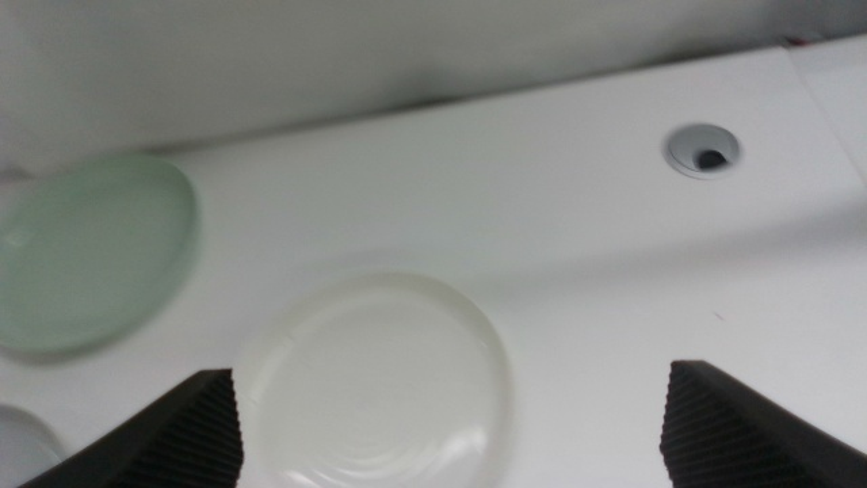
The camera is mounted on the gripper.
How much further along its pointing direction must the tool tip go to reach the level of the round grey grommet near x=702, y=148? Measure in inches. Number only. 15.1
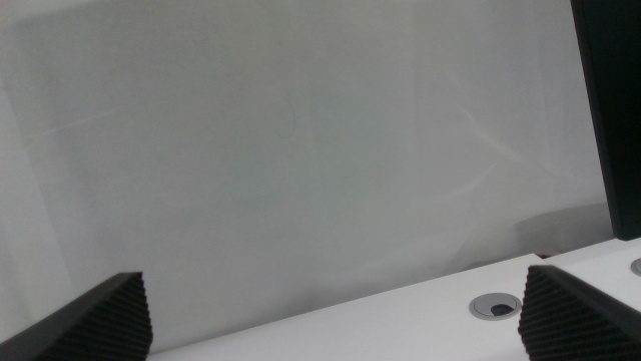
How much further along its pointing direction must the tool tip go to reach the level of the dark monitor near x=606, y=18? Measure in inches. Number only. 12.8
